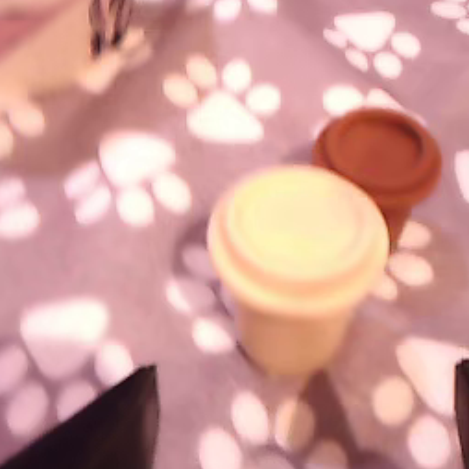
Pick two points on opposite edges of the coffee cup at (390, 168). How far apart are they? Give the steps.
Physical size ≈ 2.8 cm
Endpoints: (343, 116), (420, 201)
Size in the image = √((420 - 343)² + (201 - 116)²) = 115 px
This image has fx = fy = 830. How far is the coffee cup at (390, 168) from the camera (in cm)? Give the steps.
Distance from the camera = focal length · physical size / size in the image = 830 · 2.8 / 115 = 20.2 cm
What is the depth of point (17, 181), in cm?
22.5
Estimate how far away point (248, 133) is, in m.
0.236
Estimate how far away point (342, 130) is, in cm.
19.8
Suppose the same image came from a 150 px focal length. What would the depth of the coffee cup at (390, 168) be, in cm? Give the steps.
Distance from the camera = focal length · physical size / size in the image = 150 · 2.8 / 115 = 3.7 cm
